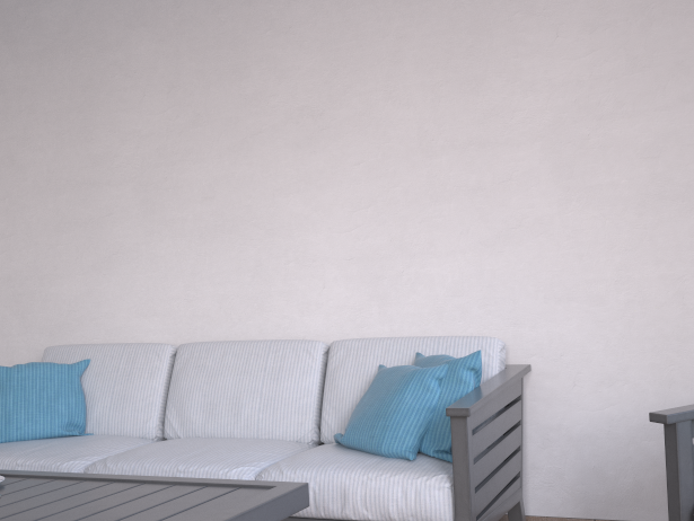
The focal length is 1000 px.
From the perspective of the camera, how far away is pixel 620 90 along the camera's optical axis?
11.6ft

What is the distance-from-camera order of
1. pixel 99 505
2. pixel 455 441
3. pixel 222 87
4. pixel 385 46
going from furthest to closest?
pixel 222 87, pixel 385 46, pixel 455 441, pixel 99 505

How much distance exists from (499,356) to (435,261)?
488 millimetres

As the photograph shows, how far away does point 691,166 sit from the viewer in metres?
3.43

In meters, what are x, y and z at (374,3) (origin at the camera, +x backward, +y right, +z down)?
(-3.89, 0.10, -0.99)

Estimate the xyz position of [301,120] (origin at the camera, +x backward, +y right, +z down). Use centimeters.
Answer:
(-400, -18, -56)

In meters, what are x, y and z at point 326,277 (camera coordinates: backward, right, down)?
(-3.96, -0.08, 0.07)

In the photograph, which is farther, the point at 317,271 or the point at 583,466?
the point at 317,271

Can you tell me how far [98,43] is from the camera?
4391 mm

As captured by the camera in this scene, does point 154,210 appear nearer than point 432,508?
No

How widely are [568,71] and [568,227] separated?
56 centimetres

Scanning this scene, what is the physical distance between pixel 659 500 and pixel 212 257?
1.96 m

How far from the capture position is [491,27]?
12.2 ft

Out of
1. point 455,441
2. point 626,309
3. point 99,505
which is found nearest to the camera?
point 99,505

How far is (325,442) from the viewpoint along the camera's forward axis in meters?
3.61

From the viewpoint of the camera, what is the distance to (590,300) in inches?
140

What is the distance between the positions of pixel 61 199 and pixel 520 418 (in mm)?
2276

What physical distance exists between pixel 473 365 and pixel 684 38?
1.35m

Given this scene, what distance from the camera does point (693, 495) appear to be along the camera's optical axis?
8.44ft

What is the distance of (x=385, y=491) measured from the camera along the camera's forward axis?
2977 mm

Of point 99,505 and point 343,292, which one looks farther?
point 343,292

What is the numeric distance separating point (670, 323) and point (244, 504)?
72.0 inches

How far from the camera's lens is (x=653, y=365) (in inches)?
137
